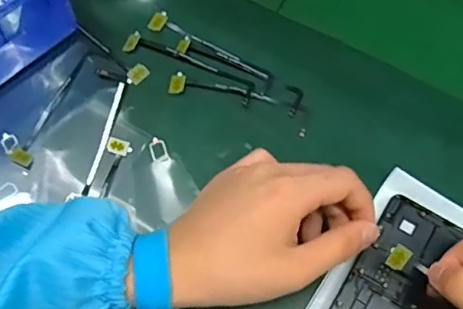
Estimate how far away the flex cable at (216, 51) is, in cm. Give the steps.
Opposite edges: (151, 17), (273, 79)
Actual size ~ 10.3 cm
Size in the image = sqrt((273 - 151)**2 + (79 - 17)**2) = 137 px
Focal length ~ 540 px
Depth = focal length * actual size / size in the image = 540 * 10.3 / 137 = 40.6 cm
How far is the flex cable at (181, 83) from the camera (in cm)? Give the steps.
Opposite edges: (126, 38), (259, 98)
Actual size ~ 10.8 cm
Size in the image = sqrt((259 - 126)**2 + (98 - 38)**2) = 146 px
Depth = focal length * actual size / size in the image = 540 * 10.8 / 146 = 39.9 cm
